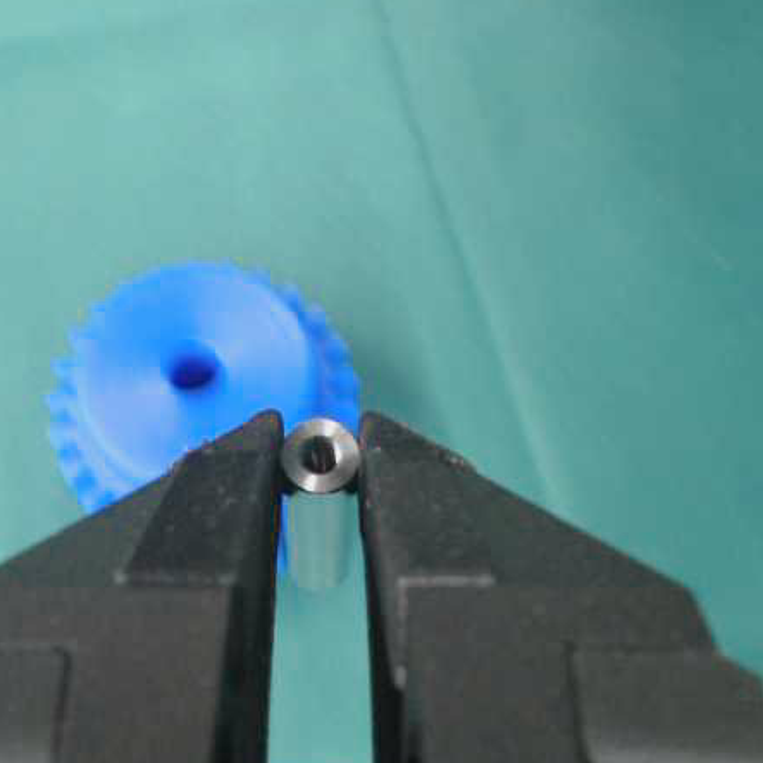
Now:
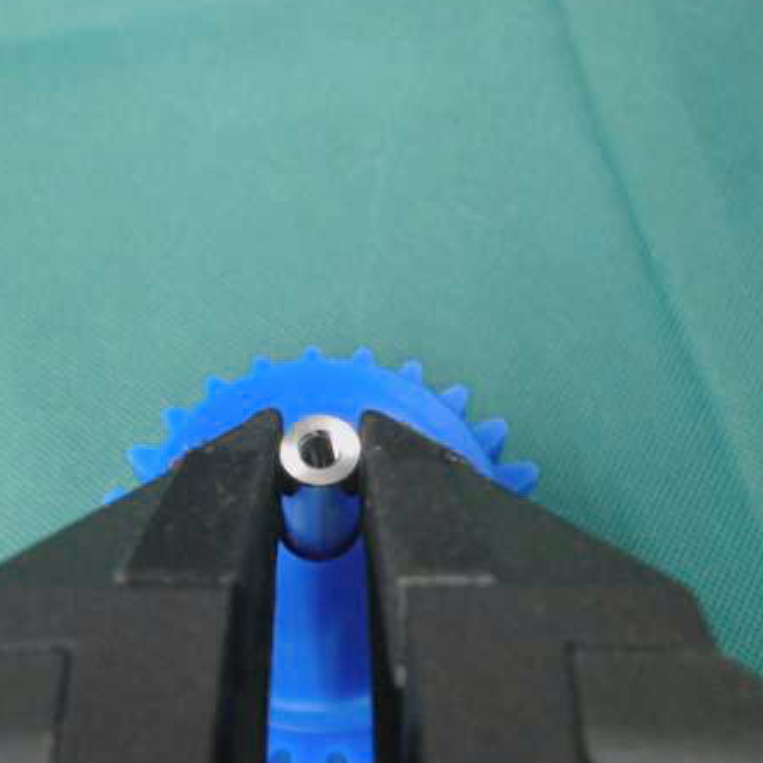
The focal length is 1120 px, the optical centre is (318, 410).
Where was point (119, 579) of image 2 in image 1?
on the gripper
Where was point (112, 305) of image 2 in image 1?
[56, 237]
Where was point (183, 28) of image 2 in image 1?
[104, 31]
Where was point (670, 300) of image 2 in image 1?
[456, 224]
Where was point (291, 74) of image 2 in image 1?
[186, 66]
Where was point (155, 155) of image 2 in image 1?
[85, 128]
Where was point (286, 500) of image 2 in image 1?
moved
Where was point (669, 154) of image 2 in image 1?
[461, 120]
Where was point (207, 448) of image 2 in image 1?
on the gripper
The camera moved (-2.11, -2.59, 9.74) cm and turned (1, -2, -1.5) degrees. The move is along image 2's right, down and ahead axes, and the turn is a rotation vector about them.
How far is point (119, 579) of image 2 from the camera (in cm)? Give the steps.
Match in image 1: it moves with the camera, so can't triangulate
Estimated depth ≈ 9.6 cm
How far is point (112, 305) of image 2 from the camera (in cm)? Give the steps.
Match in image 1: (56, 237)
Lens distortion: small
Corrected for the turn = (56, 237) rotated by (-1, 2, 1.5) degrees = (102, 252)
Parallax in y = 252 − 305 = -53 px
Pixels from centre = 252 − 410 = -158 px
Depth = (focal length × move down − pixels from centre × move ahead) / parallax = (1120 × (-2.59) − (-158) × 9.74) / (-53) = (-2900.8 − (-1538.92)) / (-53) = -1361.88 / (-53) = 25.7 cm
